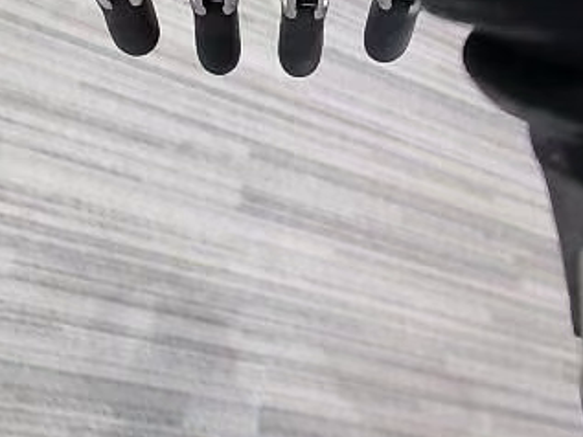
<question>300 millimeters: is pixel (379,219) farther than that from the camera?</question>
<answer>Yes.</answer>
<question>Identify the one closer to the camera: pixel (282,213) or pixel (368,72). Reply in plain English.</question>
<answer>In the comparison between pixel (282,213) and pixel (368,72), the closer to the camera is pixel (282,213).</answer>
<question>In this picture, how far from the camera is pixel (442,96)? Reply in plain English.</question>
<answer>The image puts pixel (442,96) at a depth of 844 millimeters.</answer>
<question>Work out which of pixel (48,364) and pixel (330,289) is closer to the camera. Reply in plain English.</question>
<answer>Of pixel (48,364) and pixel (330,289), the shallower in depth is pixel (48,364).</answer>
<question>Depth estimate for pixel (4,164), please. Reply in plain English.</question>
<answer>Relative to the camera, pixel (4,164) sits at a depth of 575 millimeters.</answer>
<question>Taking depth into account, what's the distance between pixel (379,219) and pixel (368,72)? Reply in plain English.</question>
<answer>A string stretched from pixel (379,219) to pixel (368,72) would measure 220 millimeters.</answer>
